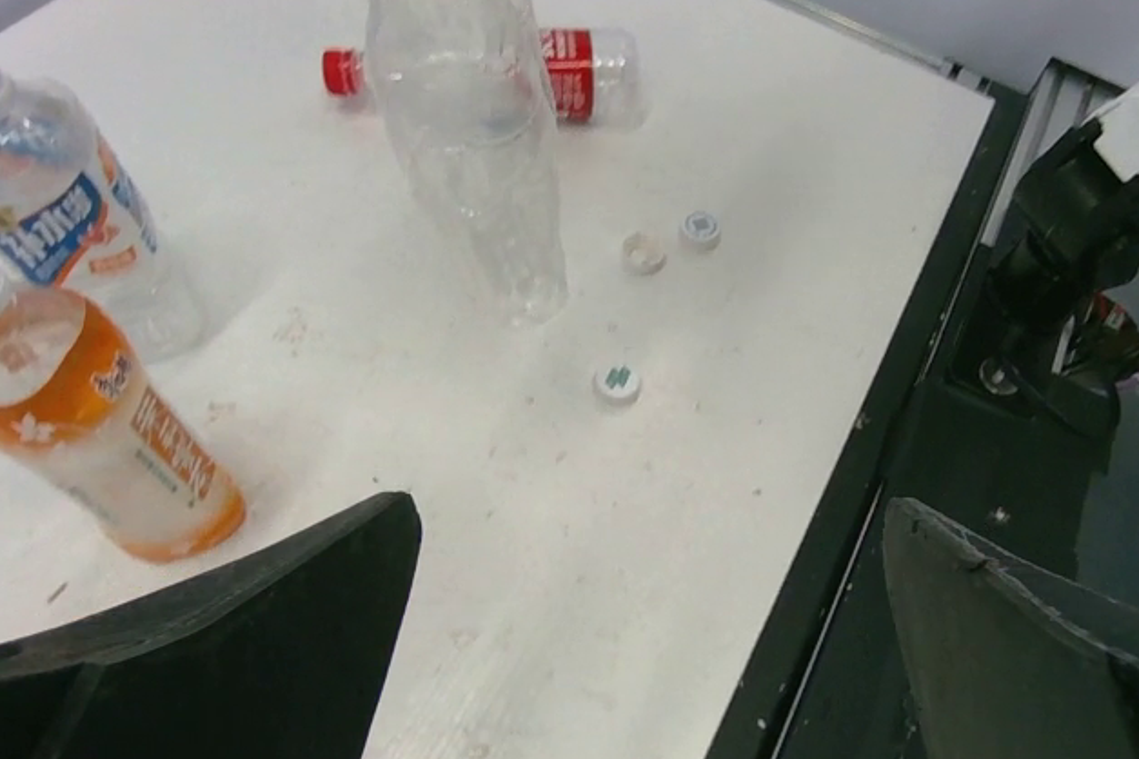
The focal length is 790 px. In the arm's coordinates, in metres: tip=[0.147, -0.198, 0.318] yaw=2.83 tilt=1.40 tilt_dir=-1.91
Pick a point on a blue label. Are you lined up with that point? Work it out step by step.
Blue label: pixel (46, 238)
Going straight down, the gripper lands at: (575, 734)
Error right in the picture ≈ -0.274 m
Error up in the picture ≈ 0.199 m
Picture right, in the arm's axes = (cos(yaw), sin(yaw)) = (cos(2.83), sin(2.83)) = (-0.952, 0.307)
Picture up, in the arm's axes = (-sin(yaw), cos(yaw)) = (-0.307, -0.952)
Move = error right × picture right + error up × picture up = -0.274 × (-0.952, 0.307) + 0.199 × (-0.307, -0.952) = (0.200, -0.274) m
Goal = tip + move = (0.147, -0.198) + (0.200, -0.274) = (0.347, -0.472) m
Length of the move = √(0.200² + (-0.274)²) = 0.339 m
Lined up (within 0.02 m)? 0.339 ≥ 0.02, so no
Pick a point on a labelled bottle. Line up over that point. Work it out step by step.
Labelled bottle: pixel (29, 371)
Going straight down, the gripper lands at: (575, 734)
Error right in the picture ≈ -0.210 m
Error up in the picture ≈ 0.092 m
Picture right, in the arm's axes = (cos(yaw), sin(yaw)) = (cos(2.83), sin(2.83)) = (-0.952, 0.307)
Picture up, in the arm's axes = (-sin(yaw), cos(yaw)) = (-0.307, -0.952)
Move = error right × picture right + error up × picture up = -0.210 × (-0.952, 0.307) + 0.092 × (-0.307, -0.952) = (0.172, -0.152) m
Goal = tip + move = (0.147, -0.198) + (0.172, -0.152) = (0.319, -0.350) m
Length of the move = √(0.172² + (-0.152)²) = 0.230 m
Lined up to begin with (within 0.02 m)? 0.230 ≥ 0.02, so no
